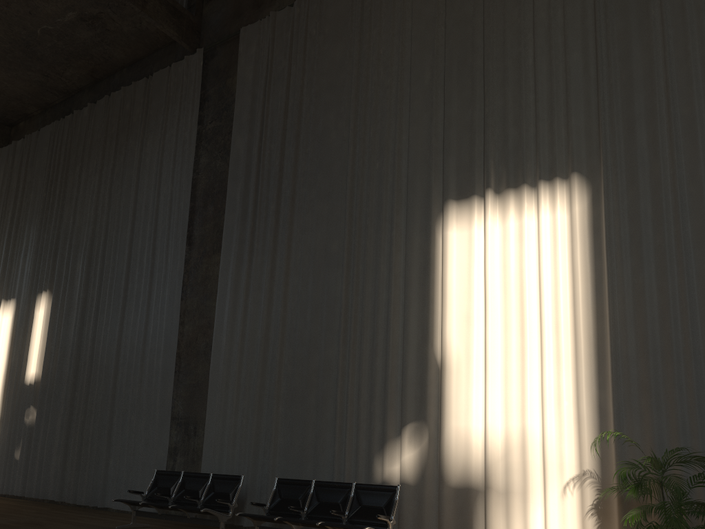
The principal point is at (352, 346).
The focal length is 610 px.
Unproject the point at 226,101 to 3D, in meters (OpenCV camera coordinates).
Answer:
(-2.31, -4.49, 11.10)

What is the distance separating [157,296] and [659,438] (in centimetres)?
844

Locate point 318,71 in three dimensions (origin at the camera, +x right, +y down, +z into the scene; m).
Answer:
(-0.54, -4.39, 9.66)

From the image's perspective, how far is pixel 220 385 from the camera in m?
9.59

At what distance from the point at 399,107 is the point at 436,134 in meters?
0.81

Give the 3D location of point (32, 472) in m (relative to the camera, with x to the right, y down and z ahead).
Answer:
(-6.47, 2.54, 12.23)

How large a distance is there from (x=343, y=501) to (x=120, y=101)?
10.3m

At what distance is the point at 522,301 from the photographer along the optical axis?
7.08 metres

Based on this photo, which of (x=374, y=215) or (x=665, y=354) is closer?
(x=665, y=354)

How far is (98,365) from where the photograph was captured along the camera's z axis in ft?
38.2

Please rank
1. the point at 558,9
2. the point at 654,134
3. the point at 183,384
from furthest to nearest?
the point at 183,384 → the point at 558,9 → the point at 654,134

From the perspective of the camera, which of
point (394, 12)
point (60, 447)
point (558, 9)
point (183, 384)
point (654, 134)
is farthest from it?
point (60, 447)

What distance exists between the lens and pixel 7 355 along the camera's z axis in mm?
13624

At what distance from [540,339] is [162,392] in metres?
6.52

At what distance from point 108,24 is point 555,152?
9.59m

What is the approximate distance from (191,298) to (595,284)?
6.84m

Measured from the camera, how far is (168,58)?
12.4 meters

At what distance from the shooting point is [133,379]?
10879mm

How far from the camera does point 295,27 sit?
10.1m

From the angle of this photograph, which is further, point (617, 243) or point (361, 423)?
point (361, 423)

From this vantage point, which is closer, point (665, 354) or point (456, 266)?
point (665, 354)

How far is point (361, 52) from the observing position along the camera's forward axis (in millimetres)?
9256

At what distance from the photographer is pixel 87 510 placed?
10.9m
